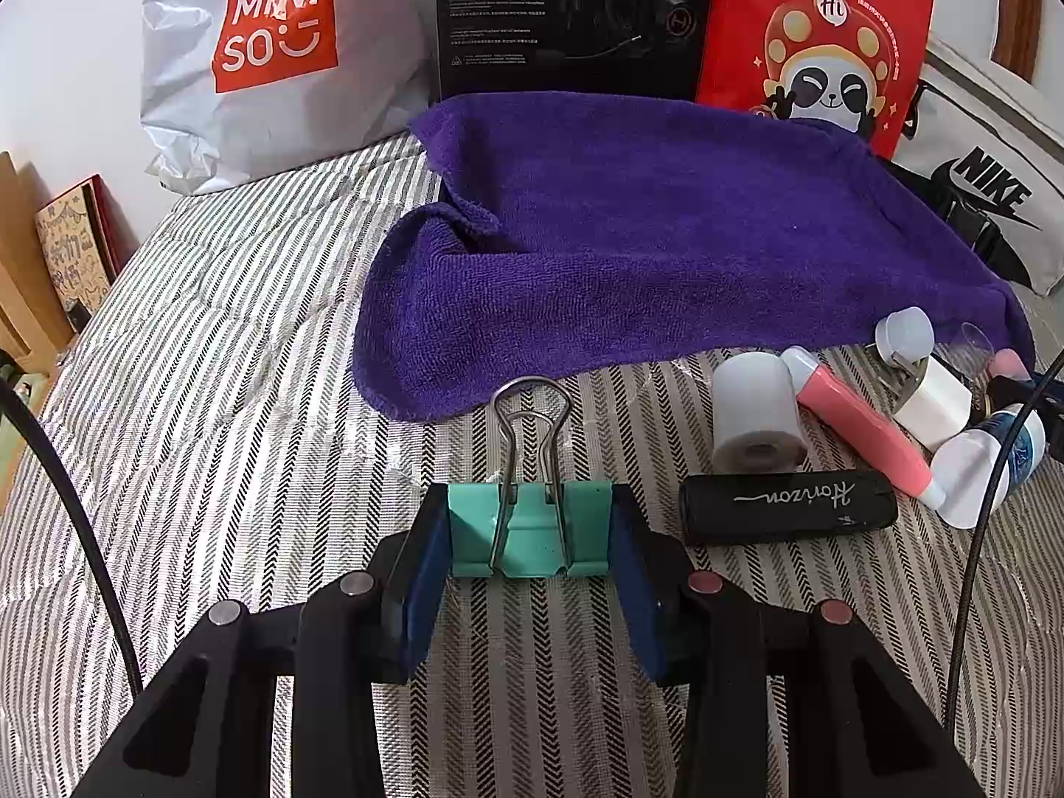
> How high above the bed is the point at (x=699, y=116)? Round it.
0.03 m.
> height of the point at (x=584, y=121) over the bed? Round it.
0.02 m.
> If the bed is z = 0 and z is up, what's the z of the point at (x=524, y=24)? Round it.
0.09 m.
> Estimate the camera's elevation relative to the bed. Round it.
0.12 m.
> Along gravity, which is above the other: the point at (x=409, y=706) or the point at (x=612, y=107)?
The point at (x=612, y=107).
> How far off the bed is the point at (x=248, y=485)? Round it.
0.00 m.
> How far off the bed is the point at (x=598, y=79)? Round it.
0.04 m.
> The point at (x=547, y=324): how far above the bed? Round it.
0.02 m.
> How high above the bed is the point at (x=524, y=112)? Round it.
0.03 m.
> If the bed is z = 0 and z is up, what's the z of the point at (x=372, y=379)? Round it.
0.02 m.
